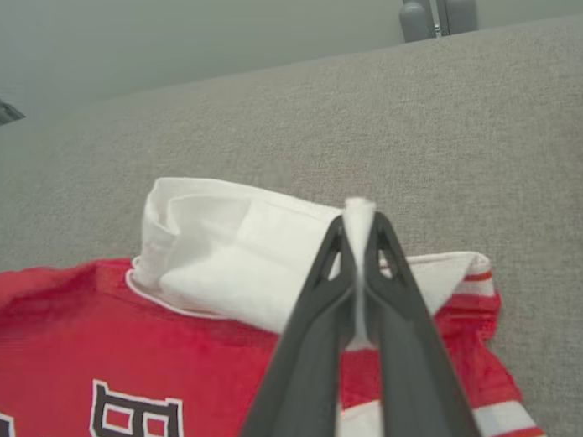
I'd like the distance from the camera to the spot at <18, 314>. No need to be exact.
About 28 cm from the camera.

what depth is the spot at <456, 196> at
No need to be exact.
Looks like 21 cm.

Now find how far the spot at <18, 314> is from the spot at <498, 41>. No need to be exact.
Approximately 37 cm.

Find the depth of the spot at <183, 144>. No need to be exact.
34 cm.

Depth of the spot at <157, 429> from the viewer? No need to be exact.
The camera is 20 cm from the spot at <157, 429>.

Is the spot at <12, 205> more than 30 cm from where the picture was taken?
Yes.

